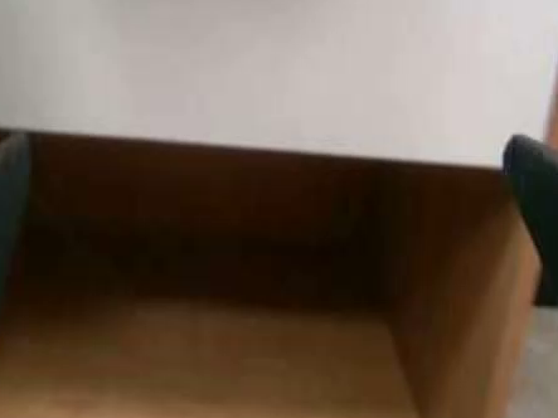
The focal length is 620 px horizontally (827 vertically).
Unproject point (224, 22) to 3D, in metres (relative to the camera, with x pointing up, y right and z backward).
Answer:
(0.071, -0.027, -0.308)

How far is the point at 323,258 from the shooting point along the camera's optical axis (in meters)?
0.68

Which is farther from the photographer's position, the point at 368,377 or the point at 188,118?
the point at 368,377

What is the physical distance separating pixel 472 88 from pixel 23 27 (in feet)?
0.77

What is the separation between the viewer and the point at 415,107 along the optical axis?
33.6cm

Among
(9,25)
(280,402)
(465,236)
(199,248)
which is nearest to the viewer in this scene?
(9,25)

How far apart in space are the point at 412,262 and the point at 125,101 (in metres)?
0.32

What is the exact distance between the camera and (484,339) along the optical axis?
422mm

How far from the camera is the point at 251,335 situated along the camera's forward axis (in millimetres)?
582

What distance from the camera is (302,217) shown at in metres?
0.70

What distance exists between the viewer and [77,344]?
1.777 feet

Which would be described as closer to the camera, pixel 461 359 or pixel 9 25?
pixel 9 25

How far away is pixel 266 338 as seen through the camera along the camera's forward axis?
1.911 feet

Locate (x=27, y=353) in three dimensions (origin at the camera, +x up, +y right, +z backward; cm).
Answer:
(-9.3, -21.7, -52.5)

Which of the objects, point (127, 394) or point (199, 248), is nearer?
point (127, 394)

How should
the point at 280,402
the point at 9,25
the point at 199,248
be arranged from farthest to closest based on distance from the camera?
the point at 199,248 → the point at 280,402 → the point at 9,25

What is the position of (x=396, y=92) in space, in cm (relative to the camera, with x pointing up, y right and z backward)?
(4.6, 6.1, -33.2)

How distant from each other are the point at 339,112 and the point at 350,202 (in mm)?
372

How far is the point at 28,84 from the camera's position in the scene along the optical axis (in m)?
0.31

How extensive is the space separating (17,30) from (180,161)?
14.70 inches

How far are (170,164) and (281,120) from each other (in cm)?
35.8

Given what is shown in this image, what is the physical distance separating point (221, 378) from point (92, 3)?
0.31 meters

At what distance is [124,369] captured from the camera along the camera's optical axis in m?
0.53
